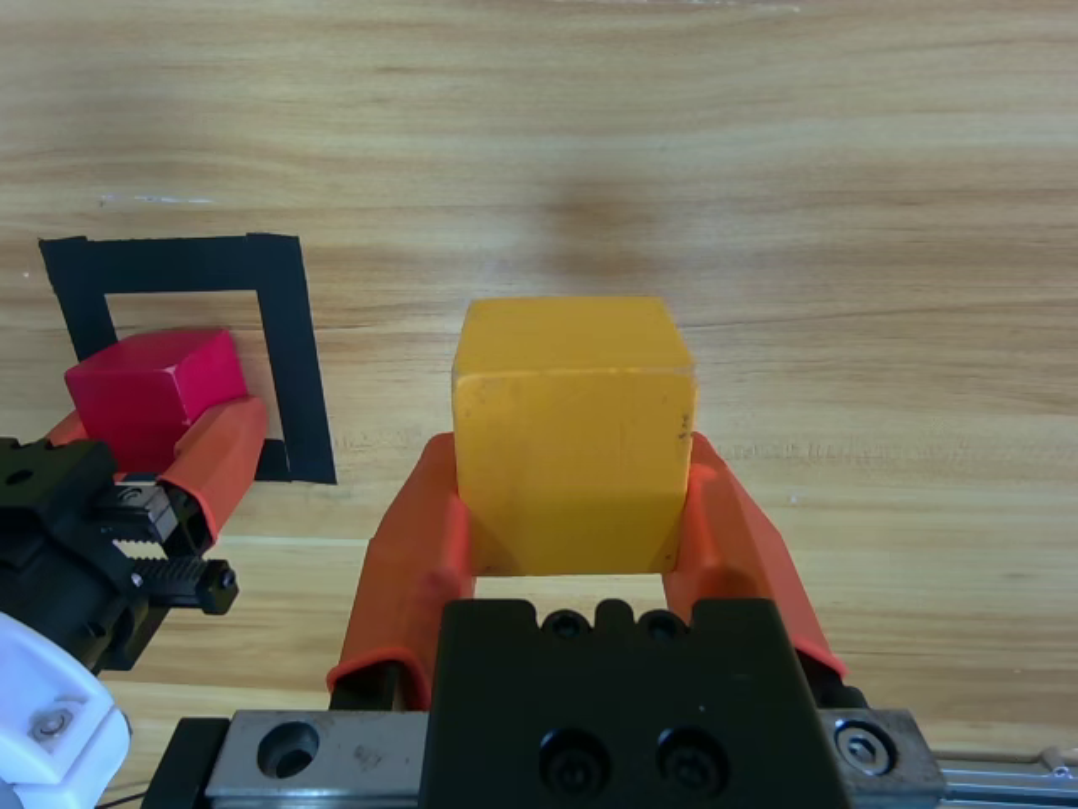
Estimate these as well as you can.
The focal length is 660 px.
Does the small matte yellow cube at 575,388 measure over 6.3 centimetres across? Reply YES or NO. NO.
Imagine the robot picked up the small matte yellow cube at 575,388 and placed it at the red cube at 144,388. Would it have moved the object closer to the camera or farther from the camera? Farther.
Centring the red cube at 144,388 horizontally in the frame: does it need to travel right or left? Right.
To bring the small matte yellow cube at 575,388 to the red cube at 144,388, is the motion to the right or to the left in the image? Left.
